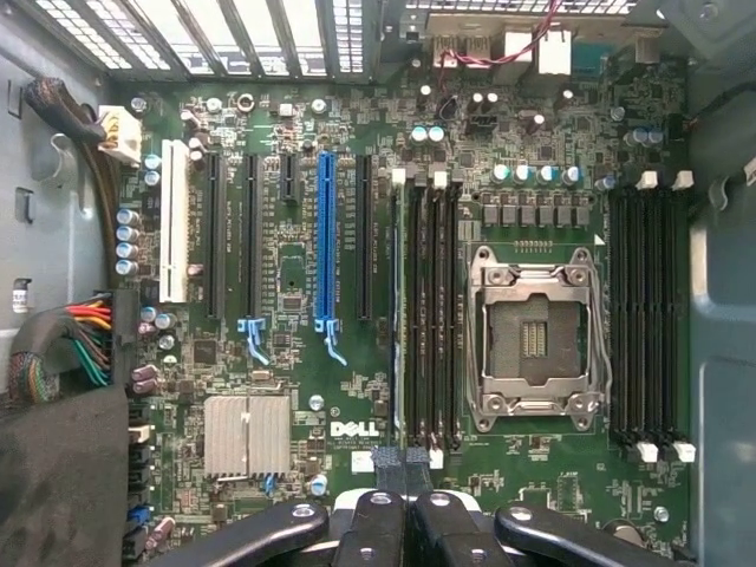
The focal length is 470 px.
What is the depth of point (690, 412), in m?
0.265
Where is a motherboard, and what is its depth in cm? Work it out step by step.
Location: (437, 200)
Edges: (143, 307), (685, 307)
Size in pixels = 685 - 143 = 542 px
Actual size ≈ 30.7 cm
Distance = focal length * actual size / size in pixels = 470 * 30.7 / 542 = 26.6 cm
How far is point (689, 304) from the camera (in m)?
0.270
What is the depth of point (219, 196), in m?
0.252
